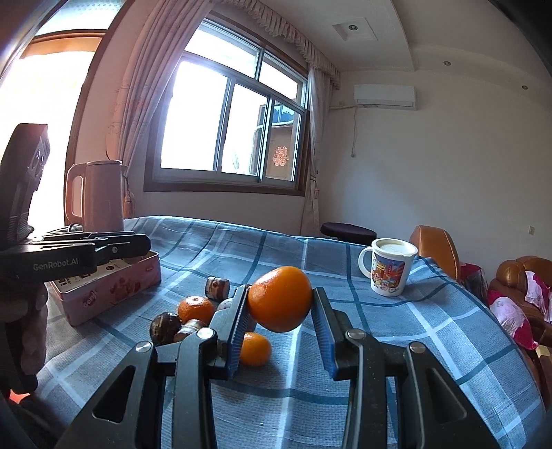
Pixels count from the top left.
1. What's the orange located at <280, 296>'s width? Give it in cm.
3.5 cm
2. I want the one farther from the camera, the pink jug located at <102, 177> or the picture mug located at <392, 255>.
The pink jug
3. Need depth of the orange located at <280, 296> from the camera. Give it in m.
0.102 m
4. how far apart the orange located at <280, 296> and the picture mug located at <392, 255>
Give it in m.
0.316 m
